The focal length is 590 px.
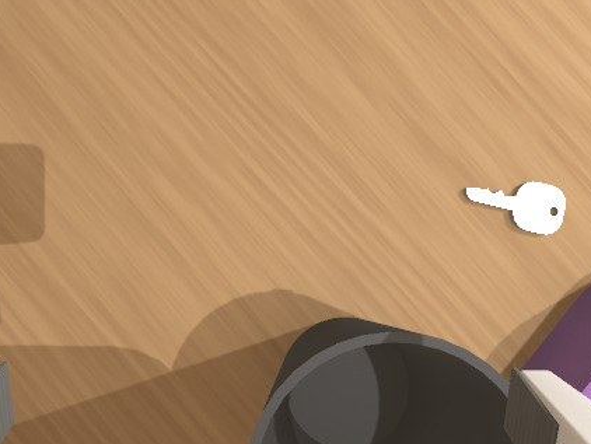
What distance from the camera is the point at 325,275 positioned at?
26.7cm

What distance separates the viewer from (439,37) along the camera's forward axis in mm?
268

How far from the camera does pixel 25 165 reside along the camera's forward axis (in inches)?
10.16

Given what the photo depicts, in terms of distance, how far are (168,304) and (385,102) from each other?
0.134 m

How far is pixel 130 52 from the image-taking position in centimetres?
26.0

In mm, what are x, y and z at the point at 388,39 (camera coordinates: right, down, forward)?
(43, -84, 267)

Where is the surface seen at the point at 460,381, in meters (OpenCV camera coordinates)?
(0.055, 0.054, 0.205)

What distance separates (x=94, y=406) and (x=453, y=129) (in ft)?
0.669

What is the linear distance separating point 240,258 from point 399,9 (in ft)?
0.445

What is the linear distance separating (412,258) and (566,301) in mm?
72

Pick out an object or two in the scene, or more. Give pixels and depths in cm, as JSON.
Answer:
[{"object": "cup", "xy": [385, 434], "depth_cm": 26.5}, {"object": "key", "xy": [527, 205], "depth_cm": 26.8}]

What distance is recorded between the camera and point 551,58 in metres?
0.271

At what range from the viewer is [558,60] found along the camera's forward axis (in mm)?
272

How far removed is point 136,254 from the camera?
262mm

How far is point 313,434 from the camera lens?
0.864 ft
